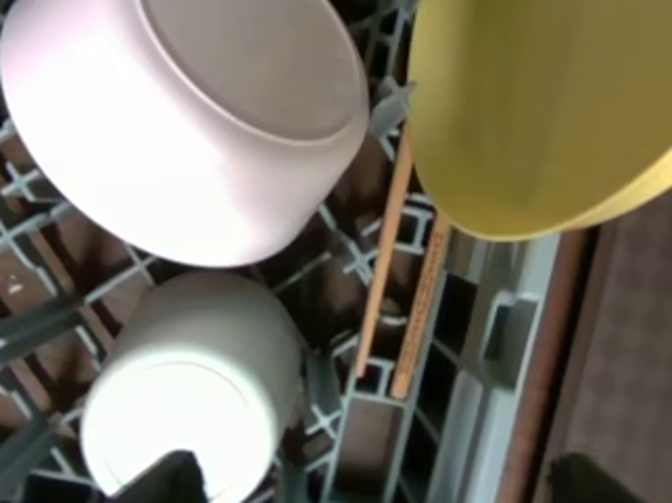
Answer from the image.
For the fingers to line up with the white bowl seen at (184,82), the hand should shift 5 centimetres to the left.
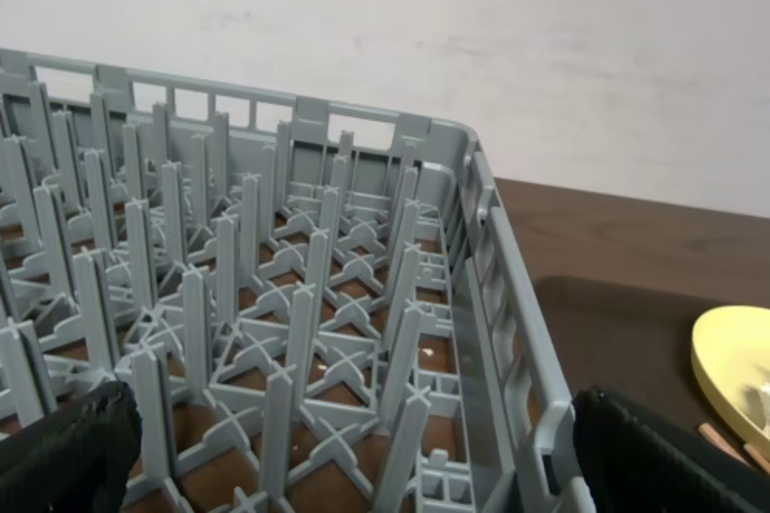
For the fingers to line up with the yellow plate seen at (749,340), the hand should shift 31 centimetres to the right.
